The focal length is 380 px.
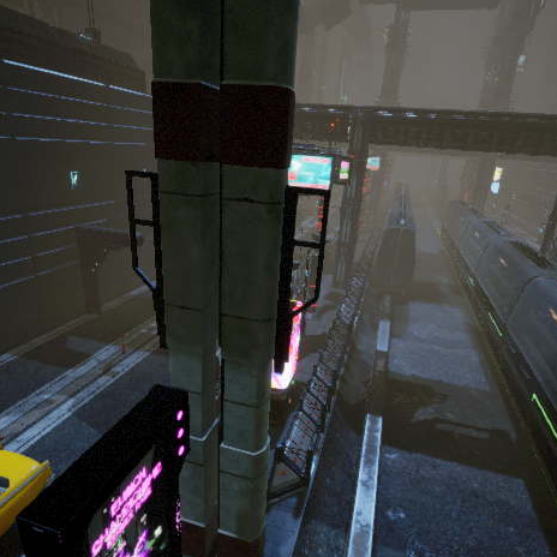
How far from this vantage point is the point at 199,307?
692 cm

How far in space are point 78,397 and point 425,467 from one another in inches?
522

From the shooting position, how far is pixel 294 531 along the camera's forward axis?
987 centimetres

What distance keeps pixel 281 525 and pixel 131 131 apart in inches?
870

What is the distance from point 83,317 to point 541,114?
89.0 feet

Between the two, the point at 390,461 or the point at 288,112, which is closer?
the point at 288,112

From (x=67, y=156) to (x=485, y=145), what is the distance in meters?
23.0

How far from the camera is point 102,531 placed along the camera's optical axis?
4155mm

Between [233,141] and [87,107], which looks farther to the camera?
[87,107]

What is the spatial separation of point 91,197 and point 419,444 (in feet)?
66.4

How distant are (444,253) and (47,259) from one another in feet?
136

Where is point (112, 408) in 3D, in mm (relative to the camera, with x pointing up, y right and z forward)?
(-4843, -6147, 14175)

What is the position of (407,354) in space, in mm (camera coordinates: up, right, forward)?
(-4386, 7410, 21661)

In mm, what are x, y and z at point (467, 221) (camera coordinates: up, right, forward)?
(5434, 18202, 36781)

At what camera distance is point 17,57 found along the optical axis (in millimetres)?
16846

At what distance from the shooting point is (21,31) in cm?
1691

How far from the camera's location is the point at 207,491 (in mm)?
8472

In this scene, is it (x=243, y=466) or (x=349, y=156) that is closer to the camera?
(x=243, y=466)

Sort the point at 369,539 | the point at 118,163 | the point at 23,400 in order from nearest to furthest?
the point at 369,539 < the point at 23,400 < the point at 118,163

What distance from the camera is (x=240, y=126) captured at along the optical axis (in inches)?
227

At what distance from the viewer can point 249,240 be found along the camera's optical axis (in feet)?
20.6

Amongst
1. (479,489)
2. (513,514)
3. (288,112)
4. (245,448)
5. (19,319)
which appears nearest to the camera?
(288,112)

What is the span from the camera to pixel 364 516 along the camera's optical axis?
10771 millimetres
